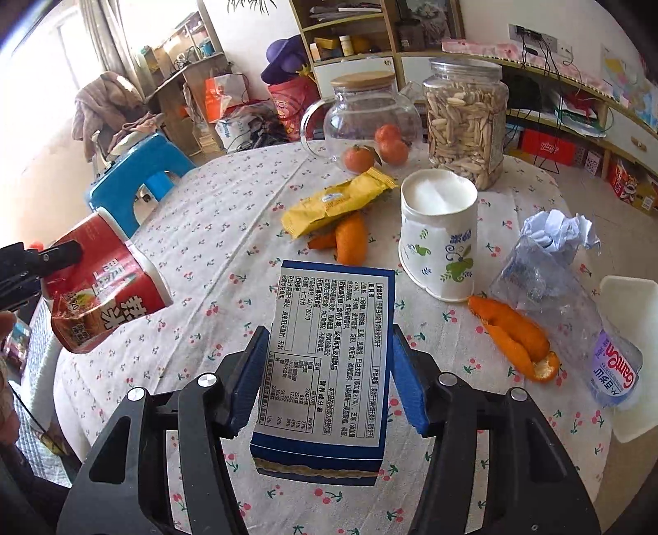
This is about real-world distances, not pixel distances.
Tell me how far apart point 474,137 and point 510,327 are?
0.200 metres

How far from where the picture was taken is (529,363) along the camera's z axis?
0.119 metres

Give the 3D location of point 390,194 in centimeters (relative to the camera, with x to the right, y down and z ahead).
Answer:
(7.1, -8.8, 28.3)

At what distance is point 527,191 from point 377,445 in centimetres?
32.0

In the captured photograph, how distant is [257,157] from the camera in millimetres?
437

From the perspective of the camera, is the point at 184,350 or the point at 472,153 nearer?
the point at 184,350

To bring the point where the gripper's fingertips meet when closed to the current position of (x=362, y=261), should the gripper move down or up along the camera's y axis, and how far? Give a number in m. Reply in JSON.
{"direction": "up", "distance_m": 0.044}

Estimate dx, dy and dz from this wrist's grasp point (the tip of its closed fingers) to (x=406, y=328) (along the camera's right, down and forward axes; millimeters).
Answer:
(57, 8, 53)

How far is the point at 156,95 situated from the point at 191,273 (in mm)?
2199

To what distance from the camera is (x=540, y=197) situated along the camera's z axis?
22.5 cm

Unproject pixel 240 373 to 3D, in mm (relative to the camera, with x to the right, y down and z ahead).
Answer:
(-30, 35, 78)

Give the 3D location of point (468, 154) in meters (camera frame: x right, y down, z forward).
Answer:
(0.160, -0.131, 0.239)

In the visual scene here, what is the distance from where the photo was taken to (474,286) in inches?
7.17

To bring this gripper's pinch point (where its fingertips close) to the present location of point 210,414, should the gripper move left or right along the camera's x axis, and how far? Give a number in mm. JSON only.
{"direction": "left", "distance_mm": 36}

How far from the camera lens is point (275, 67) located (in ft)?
3.119

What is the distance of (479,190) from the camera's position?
0.826 feet

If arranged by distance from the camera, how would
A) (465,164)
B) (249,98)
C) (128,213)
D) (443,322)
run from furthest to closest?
(249,98), (128,213), (465,164), (443,322)

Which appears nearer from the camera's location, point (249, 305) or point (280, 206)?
point (249, 305)

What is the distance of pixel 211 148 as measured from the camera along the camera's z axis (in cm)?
160.0

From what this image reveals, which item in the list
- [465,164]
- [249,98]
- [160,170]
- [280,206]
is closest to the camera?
[465,164]

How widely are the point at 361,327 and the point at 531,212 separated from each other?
0.842 ft

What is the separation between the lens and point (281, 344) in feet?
0.335

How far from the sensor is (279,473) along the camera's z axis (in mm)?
78

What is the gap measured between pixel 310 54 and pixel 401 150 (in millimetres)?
975

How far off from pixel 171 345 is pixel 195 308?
0.049 meters

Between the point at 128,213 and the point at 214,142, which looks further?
the point at 214,142

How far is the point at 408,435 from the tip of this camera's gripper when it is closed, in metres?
0.087
